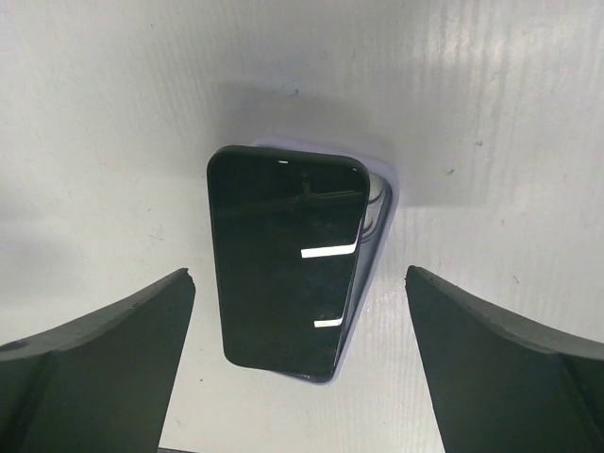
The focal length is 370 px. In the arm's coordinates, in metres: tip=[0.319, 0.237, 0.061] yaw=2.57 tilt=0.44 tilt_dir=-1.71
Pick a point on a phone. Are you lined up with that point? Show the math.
Phone: pixel (288, 208)
Going straight down, the gripper lands at: (313, 238)
Error right in the image ≈ -0.011 m
Error up in the image ≈ 0.015 m
Image right, in the arm's axes = (cos(yaw), sin(yaw)) = (cos(2.57), sin(2.57)) = (-0.841, 0.541)
Image up, in the arm's axes = (-sin(yaw), cos(yaw)) = (-0.541, -0.841)
Move = error right * image right + error up * image up = -0.011 * (-0.841, 0.541) + 0.015 * (-0.541, -0.841) = (0.001, -0.019) m
Target = tip + move = (0.319, 0.237) + (0.001, -0.019) = (0.320, 0.218) m
Length of the move = sqrt(0.001^2 + (-0.019)^2) = 0.019 m
Lined up (within 0.02 m)? 0.019 < 0.02, so yes
